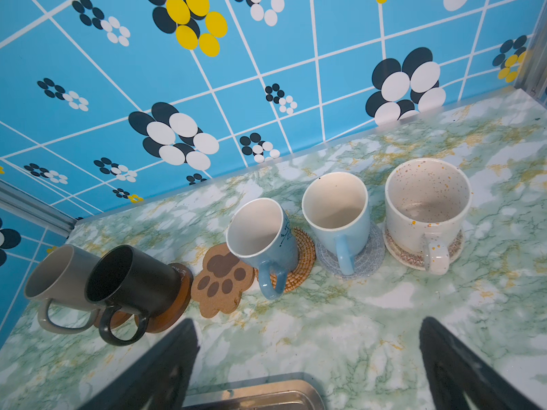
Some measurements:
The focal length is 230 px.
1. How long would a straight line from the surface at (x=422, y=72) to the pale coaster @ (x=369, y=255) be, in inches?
About 13.8 inches apart.
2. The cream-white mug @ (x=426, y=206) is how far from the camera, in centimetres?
The depth is 31.0 centimetres.
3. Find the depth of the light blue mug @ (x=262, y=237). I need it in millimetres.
I'd estimate 359 millimetres.
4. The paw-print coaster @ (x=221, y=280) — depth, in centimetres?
Close to 41.0 centimetres.
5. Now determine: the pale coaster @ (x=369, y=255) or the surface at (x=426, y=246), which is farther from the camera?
It would be the pale coaster @ (x=369, y=255).
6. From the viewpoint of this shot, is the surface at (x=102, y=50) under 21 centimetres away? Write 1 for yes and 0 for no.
0
